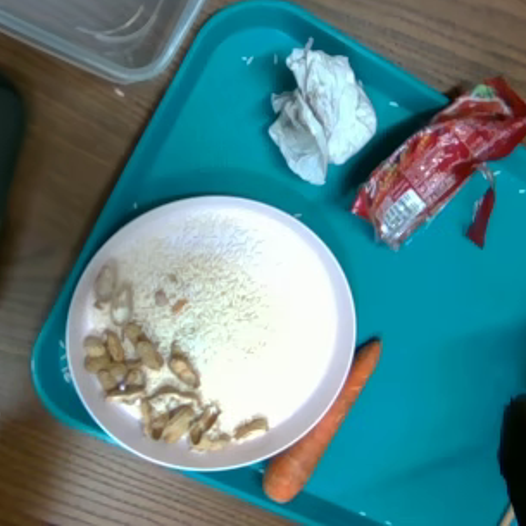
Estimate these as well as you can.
- I'm about to grab the plate located at (300, 276). How wide is it?
- about 18.7 centimetres
- Quick one: depth of the white tissue?
- about 32.6 centimetres
- ok so the red wrapper and the teal tray, which one is further away from the camera in this shot
- the teal tray
- How far does the plate located at (300, 276) lie from the point of view of this shot?
- about 37.1 centimetres
